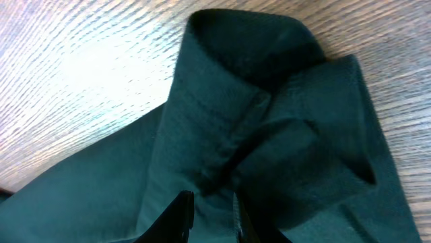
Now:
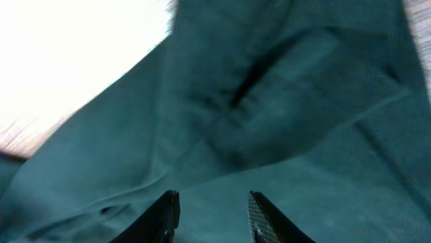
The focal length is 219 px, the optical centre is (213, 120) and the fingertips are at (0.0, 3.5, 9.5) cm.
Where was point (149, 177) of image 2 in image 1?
[136, 229]
